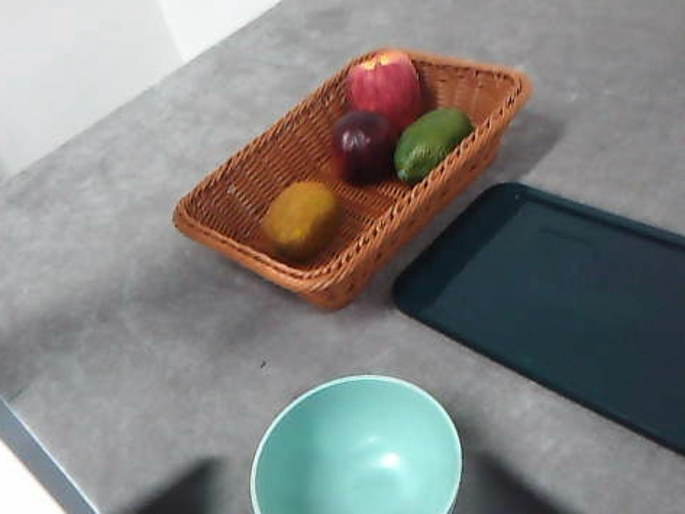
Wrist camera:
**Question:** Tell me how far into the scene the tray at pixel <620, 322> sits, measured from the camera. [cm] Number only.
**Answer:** 44.5

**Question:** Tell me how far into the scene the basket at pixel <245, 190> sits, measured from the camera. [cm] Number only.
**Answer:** 59.7

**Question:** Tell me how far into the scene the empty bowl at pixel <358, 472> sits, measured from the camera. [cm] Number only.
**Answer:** 41.3

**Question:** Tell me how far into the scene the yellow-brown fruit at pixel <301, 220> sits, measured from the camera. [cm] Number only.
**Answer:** 51.4

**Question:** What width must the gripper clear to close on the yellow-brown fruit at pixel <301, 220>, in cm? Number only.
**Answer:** 6.5

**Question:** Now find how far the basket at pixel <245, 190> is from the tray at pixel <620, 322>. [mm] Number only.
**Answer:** 338

